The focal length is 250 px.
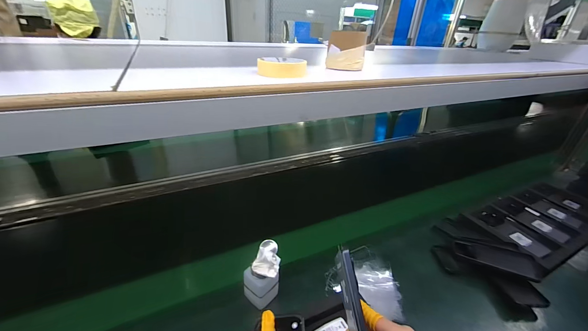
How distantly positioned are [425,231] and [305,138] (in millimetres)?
2204

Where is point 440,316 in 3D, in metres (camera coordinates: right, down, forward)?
(0.293, 0.301, 0.506)

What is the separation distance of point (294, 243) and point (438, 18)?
7.810 ft

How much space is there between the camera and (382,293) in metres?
0.504

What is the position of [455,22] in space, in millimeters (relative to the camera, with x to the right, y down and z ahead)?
(1411, -1248, 2217)

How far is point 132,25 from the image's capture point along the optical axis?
7.340 ft

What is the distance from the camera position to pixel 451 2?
212.4 centimetres

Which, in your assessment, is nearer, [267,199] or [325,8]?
[267,199]

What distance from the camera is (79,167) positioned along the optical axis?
1.144 m

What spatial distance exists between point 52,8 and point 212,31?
4.205ft

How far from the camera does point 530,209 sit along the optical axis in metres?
0.813

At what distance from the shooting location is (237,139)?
2861 mm

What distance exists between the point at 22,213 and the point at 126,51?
80.2 cm

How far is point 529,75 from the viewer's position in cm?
68.7

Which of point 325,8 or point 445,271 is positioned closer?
point 445,271

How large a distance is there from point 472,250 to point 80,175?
152.5 cm

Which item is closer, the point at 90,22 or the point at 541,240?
the point at 541,240

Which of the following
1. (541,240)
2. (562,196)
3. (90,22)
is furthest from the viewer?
(90,22)

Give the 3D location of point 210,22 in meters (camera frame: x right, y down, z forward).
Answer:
(-0.742, -1.274, 2.263)

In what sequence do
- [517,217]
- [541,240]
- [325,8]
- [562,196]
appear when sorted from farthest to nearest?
1. [325,8]
2. [562,196]
3. [517,217]
4. [541,240]

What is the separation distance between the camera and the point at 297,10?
7.154 feet

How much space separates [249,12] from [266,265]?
2.362 meters

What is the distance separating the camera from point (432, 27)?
2248 mm
